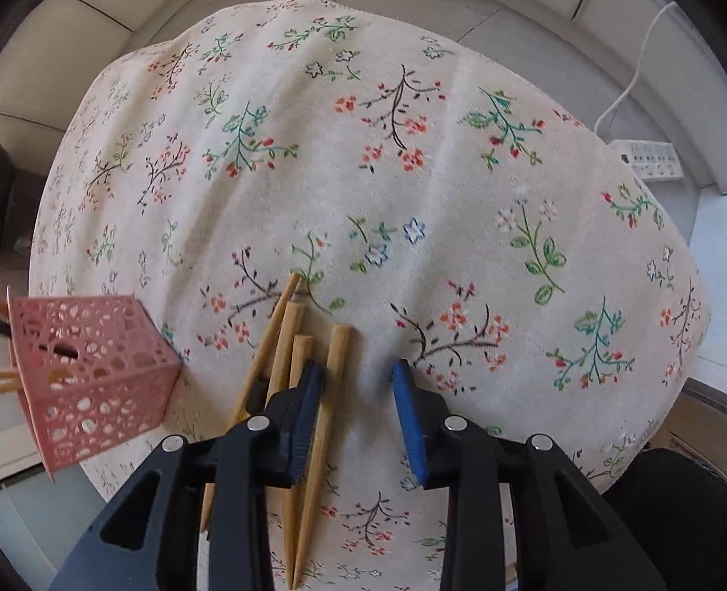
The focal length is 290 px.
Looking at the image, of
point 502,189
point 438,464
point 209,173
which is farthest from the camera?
point 209,173

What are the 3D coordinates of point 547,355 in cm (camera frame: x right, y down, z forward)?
(8.1, 2.6, 10.7)

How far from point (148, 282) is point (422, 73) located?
196 millimetres

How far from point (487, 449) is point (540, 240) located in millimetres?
87

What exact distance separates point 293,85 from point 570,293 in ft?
0.543

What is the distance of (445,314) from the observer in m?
0.115

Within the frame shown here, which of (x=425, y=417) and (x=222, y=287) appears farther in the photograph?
(x=222, y=287)

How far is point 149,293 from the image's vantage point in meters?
0.146

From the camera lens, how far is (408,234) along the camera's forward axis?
0.379 ft

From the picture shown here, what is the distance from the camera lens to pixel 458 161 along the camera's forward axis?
0.357 ft

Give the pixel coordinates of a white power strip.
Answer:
[652, 161]

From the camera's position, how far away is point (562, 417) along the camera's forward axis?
105mm

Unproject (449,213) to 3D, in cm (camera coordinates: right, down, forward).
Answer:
(3.5, -3.4, 11.2)

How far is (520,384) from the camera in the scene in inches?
4.33

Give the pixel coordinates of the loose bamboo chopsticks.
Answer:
(324, 410)

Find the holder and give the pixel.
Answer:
[95, 382]

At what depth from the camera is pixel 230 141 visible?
0.411 ft

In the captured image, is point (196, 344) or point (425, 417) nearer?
point (425, 417)

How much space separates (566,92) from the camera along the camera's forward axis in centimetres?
9.1

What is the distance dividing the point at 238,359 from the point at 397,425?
0.084m
